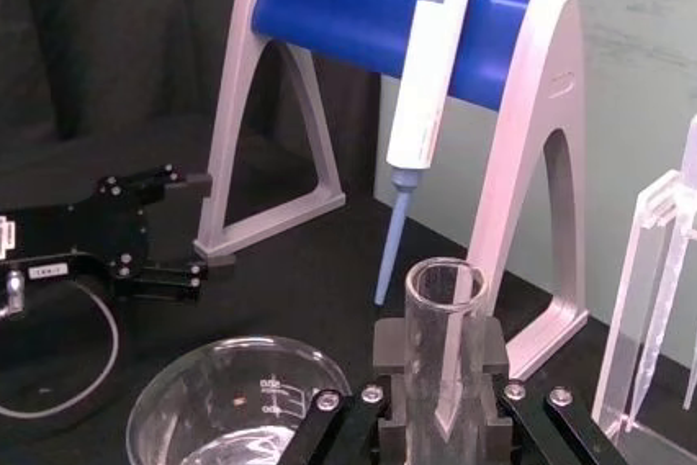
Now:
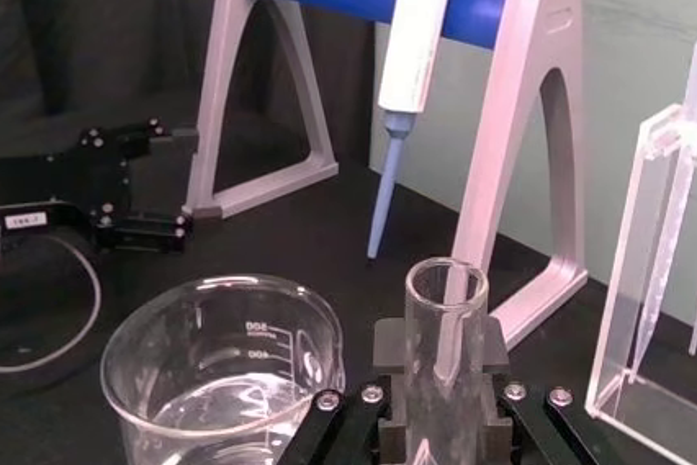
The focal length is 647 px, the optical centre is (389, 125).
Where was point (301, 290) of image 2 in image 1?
[316, 354]
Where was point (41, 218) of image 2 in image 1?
[63, 269]
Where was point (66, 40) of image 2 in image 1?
[79, 66]
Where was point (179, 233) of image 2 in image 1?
[194, 282]
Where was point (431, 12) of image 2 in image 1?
[438, 76]
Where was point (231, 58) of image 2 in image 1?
[243, 98]
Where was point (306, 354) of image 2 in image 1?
hidden
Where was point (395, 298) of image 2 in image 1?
hidden
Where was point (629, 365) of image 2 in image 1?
[626, 412]
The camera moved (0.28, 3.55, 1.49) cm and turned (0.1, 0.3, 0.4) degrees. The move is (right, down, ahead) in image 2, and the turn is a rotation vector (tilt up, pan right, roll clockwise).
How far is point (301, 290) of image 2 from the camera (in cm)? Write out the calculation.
In image 1: (316, 354)
Lens distortion: small
Without the rotation = (316, 354) rotated by (-0.1, -0.3, -0.4) degrees = (314, 356)
Shift in y = 356 − 290 = 66 px
Pixels from centre = 356 − 125 = 231 px
Depth = (focal length × move down − pixels from centre × move ahead) / shift = (647 × 3.55 − 231 × 1.49) / 66 = (2296.85 − 344.19) / 66 = 1952.66 / 66 = 29.6 cm
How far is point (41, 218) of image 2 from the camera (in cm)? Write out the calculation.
In image 1: (63, 269)
Lens distortion: small
Without the rotation = (63, 269) rotated by (-0.1, -0.3, -0.4) degrees = (60, 273)
Shift in y = 273 − 218 = 55 px
Pixels from centre = 273 − 125 = 148 px
Depth = (focal length × move down − pixels from centre × move ahead) / shift = (647 × 3.55 − 148 × 1.49) / 55 = (2296.85 − 220.52) / 55 = 2076.33 / 55 = 37.8 cm
